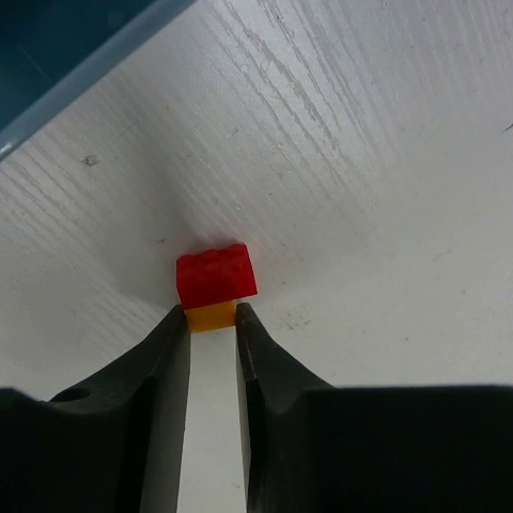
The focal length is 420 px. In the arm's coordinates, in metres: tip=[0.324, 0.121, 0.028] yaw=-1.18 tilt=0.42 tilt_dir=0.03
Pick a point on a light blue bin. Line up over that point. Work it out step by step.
Light blue bin: pixel (30, 48)
Spot straight below the gripper: (213, 314)
Error right in the image ≈ -0.043 m
Error up in the image ≈ 0.085 m
Image right, in the arm's axes = (cos(yaw), sin(yaw)) = (cos(-1.18), sin(-1.18)) = (0.381, -0.925)
Image up, in the arm's axes = (-sin(yaw), cos(yaw)) = (0.925, 0.381)
Move = error right × image right + error up × image up = -0.043 × (0.381, -0.925) + 0.085 × (0.925, 0.381) = (0.062, 0.072) m
Target = tip + move = (0.324, 0.121) + (0.062, 0.072) = (0.386, 0.193) m
Length of the move = √(0.062² + 0.072²) = 0.095 m
Lined up already (within 0.02 m)? 0.095 ≥ 0.02, so no
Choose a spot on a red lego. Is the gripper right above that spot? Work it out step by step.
Red lego: pixel (213, 277)
Spot straight below the gripper: (213, 314)
Error right in the image ≈ -0.001 m
Error up in the image ≈ 0.020 m
Image right, in the arm's axes = (cos(yaw), sin(yaw)) = (cos(-1.18), sin(-1.18)) = (0.381, -0.925)
Image up, in the arm's axes = (-sin(yaw), cos(yaw)) = (0.925, 0.381)
Move = error right × image right + error up × image up = -0.001 × (0.381, -0.925) + 0.020 × (0.925, 0.381) = (0.018, 0.009) m
Target = tip + move = (0.324, 0.121) + (0.018, 0.009) = (0.342, 0.130) m
Length of the move = √(0.018² + 0.009²) = 0.02012 m
Lined up (within 0.02 m)? 0.02012 ≥ 0.02, so no
